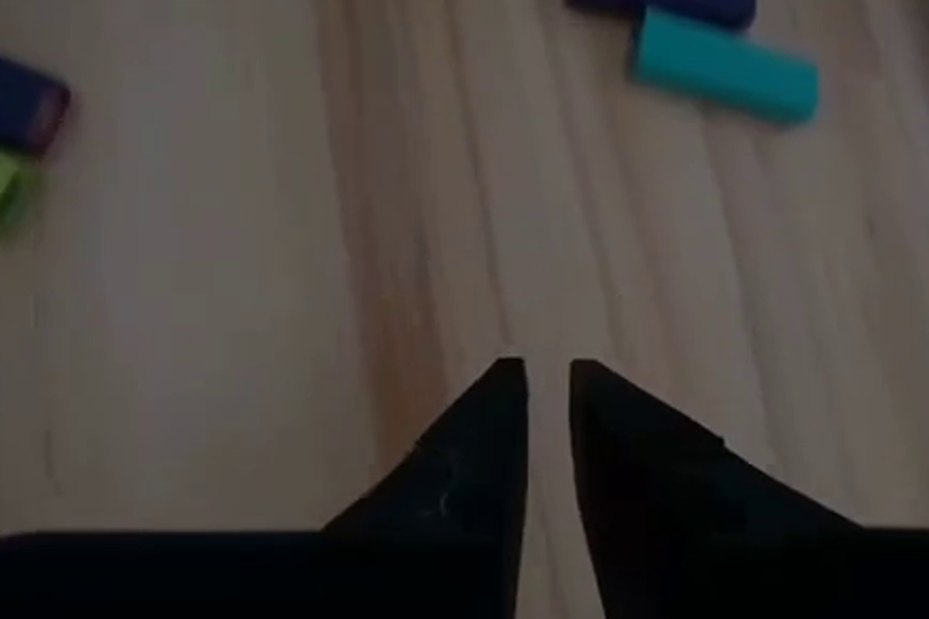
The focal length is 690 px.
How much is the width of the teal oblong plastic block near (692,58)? Approximately 0.025 m.
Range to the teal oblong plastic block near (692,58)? Approximately 0.258 m.
